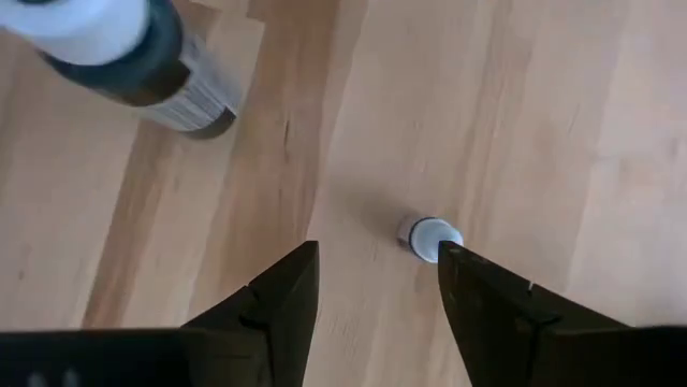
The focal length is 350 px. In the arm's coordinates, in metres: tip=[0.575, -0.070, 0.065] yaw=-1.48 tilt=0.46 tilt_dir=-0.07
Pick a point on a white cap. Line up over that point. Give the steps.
White cap: pixel (87, 31)
Where the gripper would land: (361, 245)
Error right in the image ≈ -0.068 m
Error up in the image ≈ 0.049 m
Image right, in the arm's axes = (cos(yaw), sin(yaw)) = (cos(-1.48), sin(-1.48)) = (0.091, -0.996)
Image up, in the arm's axes = (-sin(yaw), cos(yaw)) = (0.996, 0.091)
Move = error right · image right + error up · image up = -0.068 · (0.091, -0.996) + 0.049 · (0.996, 0.091) = (0.043, 0.072) m
Target = tip + move = (0.575, -0.070) + (0.043, 0.072) = (0.618, 0.002) m
Distance to move = √(0.043² + 0.072²) = 0.084 m
Lined up before moving (within 0.02 m)? 0.084 ≥ 0.02, so no
